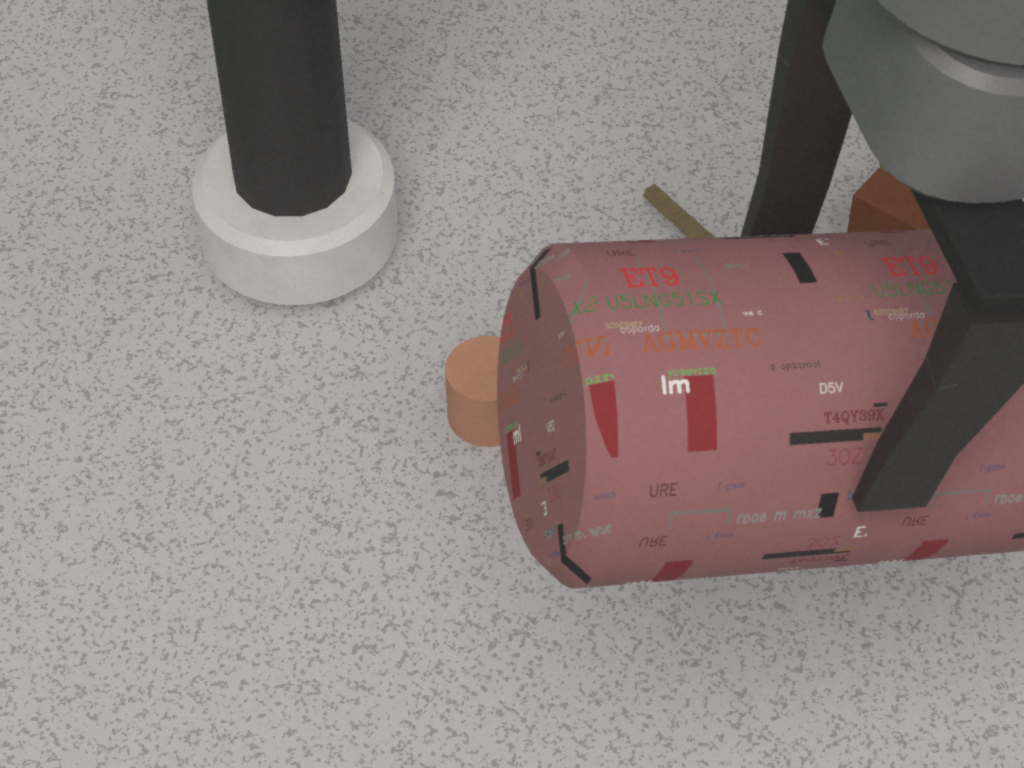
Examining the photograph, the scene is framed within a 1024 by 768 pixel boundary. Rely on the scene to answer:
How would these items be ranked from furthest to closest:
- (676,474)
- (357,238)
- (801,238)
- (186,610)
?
(357,238)
(186,610)
(801,238)
(676,474)

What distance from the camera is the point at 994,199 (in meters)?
0.493

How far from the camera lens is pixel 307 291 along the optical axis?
2.685 ft

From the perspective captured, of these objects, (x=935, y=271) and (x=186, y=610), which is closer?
(x=935, y=271)

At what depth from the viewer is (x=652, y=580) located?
565 millimetres

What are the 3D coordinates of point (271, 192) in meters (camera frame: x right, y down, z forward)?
(-0.087, -0.069, 0.800)

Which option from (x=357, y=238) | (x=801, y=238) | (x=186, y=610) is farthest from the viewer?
(x=357, y=238)

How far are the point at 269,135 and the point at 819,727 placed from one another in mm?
278

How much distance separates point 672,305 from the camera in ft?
1.772

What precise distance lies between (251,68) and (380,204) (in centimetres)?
8.5

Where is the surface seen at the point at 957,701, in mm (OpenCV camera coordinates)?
(145, 103, 720)

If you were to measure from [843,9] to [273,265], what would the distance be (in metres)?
0.343

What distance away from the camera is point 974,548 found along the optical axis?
58.3 cm

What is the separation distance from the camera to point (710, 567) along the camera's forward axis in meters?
0.560

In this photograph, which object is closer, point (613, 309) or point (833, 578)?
point (613, 309)

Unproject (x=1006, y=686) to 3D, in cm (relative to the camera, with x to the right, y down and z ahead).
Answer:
(16.2, 9.9, 72.3)

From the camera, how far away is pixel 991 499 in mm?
565

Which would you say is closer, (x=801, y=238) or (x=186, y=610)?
(x=801, y=238)

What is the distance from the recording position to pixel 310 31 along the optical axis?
74.6 centimetres

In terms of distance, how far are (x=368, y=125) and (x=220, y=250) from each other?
0.104 m

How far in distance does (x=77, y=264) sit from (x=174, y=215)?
43 mm

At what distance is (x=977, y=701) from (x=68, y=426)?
331 millimetres

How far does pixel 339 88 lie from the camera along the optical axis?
0.782 metres
